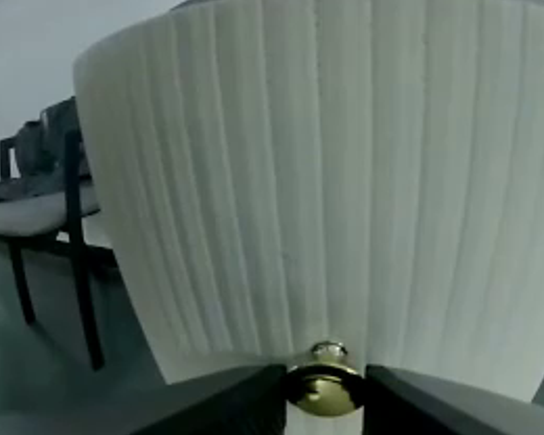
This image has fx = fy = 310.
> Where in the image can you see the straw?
The camera can't see the straw from here.
> Quick check: how far is pixel [237, 111] from the small brass knob at [323, 387]? A rough figure will do. Tell me briefly.
That's roughly 0.09 metres.
